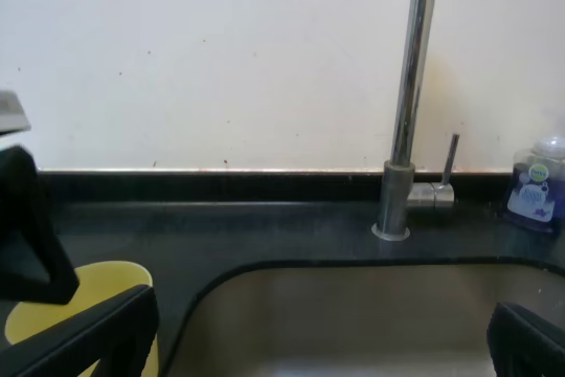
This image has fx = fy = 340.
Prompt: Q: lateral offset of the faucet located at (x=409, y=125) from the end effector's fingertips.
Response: right: 6.7 centimetres

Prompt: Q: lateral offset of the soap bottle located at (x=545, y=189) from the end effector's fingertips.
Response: right: 23.4 centimetres

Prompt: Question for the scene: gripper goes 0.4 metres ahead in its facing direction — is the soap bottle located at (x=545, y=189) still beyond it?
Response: no

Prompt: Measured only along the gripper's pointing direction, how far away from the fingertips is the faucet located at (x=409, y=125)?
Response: 25.6 centimetres

